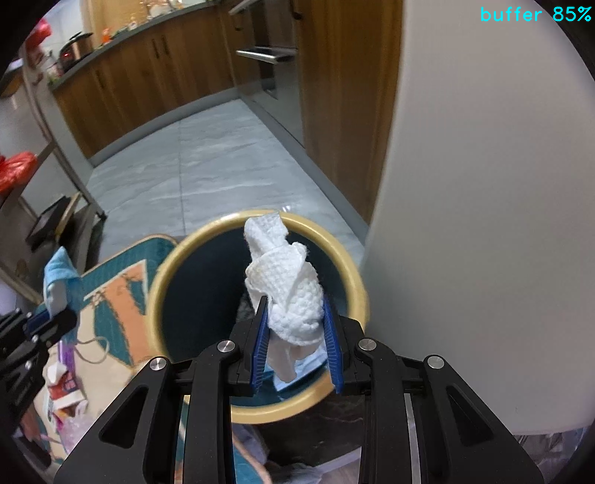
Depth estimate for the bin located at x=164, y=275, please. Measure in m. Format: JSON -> {"result_m": 0.259}
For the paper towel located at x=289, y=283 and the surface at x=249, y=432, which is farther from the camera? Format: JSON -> {"result": "surface at x=249, y=432"}
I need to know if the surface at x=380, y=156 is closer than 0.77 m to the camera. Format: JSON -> {"result": true}
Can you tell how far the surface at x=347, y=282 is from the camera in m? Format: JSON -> {"result_m": 0.242}
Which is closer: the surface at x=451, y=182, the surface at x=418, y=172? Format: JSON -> {"result": "surface at x=451, y=182"}
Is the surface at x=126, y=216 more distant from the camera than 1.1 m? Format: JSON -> {"result": false}
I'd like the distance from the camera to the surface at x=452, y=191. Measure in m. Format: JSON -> {"result_m": 0.126}
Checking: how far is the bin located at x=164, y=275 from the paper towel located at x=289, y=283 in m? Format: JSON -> {"result_m": 0.226}
